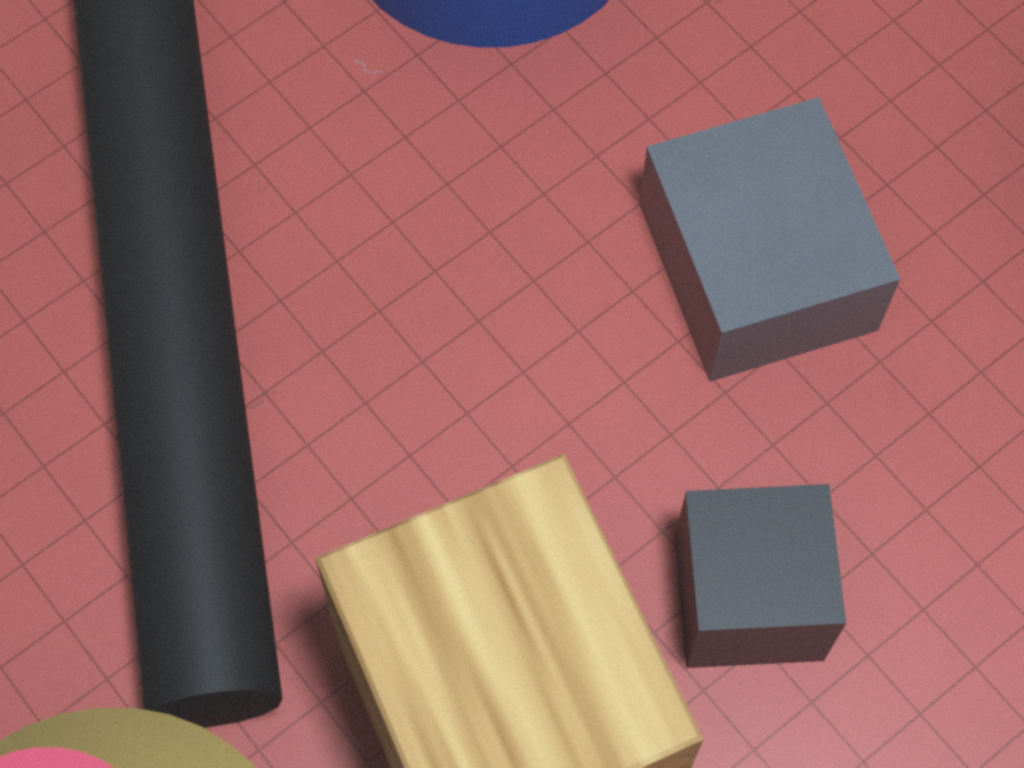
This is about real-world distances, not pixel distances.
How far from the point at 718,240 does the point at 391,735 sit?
124 millimetres

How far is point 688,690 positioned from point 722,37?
14.5cm

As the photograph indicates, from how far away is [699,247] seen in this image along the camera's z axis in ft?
1.257

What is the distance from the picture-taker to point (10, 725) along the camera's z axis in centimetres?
37.1

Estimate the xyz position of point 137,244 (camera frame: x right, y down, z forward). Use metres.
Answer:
(-0.072, -0.027, 0.382)

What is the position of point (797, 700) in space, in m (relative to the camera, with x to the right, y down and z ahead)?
(0.054, 0.060, 0.373)

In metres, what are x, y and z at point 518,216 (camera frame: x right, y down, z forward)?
(0.001, -0.035, 0.413)

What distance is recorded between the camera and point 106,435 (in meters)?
0.393

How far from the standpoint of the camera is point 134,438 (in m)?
0.369

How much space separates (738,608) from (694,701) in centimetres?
2.9

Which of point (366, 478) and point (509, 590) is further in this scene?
point (366, 478)

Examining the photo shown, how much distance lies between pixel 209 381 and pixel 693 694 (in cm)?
10.9

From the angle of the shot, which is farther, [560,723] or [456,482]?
[456,482]

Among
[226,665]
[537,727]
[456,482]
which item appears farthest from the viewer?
[456,482]

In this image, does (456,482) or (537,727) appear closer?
(537,727)

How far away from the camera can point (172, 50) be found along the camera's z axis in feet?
1.315

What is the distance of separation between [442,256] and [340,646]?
0.281 feet

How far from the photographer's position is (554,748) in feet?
1.027

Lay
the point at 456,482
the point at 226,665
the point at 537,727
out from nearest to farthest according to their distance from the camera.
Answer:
1. the point at 537,727
2. the point at 226,665
3. the point at 456,482

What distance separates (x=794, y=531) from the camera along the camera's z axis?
35.8 centimetres

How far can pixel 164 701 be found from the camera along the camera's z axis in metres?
0.349

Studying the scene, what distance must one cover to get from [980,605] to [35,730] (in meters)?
0.188

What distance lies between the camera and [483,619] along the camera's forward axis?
1.053 ft
